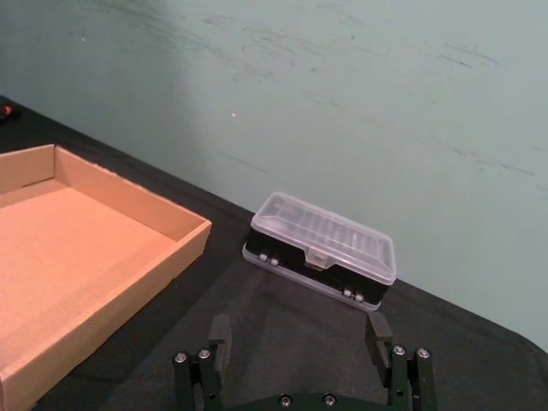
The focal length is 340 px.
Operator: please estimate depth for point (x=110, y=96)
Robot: 31.0 in
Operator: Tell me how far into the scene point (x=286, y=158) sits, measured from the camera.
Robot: 27.3 in
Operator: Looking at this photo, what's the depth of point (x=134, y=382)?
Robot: 8.2 in
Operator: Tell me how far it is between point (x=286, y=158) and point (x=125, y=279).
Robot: 18.4 in
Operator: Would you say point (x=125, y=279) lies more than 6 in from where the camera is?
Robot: yes
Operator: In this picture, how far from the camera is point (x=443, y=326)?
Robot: 14.4 in
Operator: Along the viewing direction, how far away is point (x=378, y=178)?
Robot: 25.3 in
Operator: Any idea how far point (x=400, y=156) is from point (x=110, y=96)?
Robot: 26.0 in
